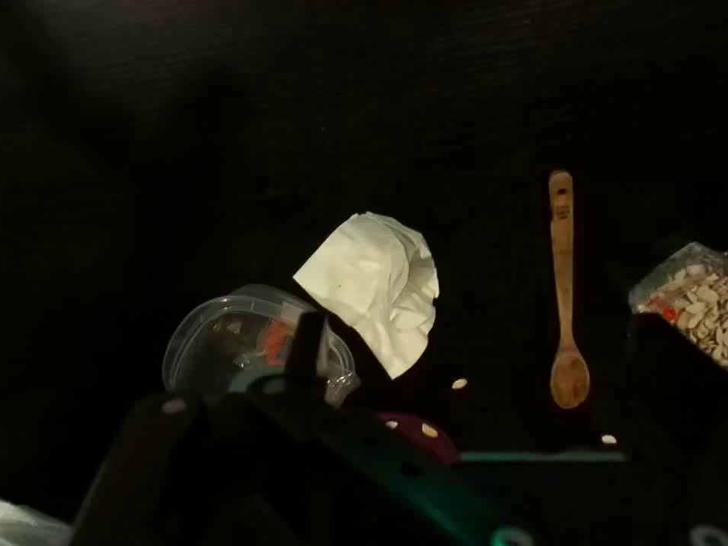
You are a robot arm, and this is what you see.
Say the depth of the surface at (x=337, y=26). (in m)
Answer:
0.46 metres
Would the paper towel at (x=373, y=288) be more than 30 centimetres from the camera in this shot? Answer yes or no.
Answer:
Yes
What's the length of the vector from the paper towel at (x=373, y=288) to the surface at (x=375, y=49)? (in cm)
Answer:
23 centimetres
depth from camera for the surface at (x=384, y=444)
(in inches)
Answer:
4 inches
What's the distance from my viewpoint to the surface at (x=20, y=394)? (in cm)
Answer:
64 centimetres
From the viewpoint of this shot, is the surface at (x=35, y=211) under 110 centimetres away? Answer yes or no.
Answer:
Yes
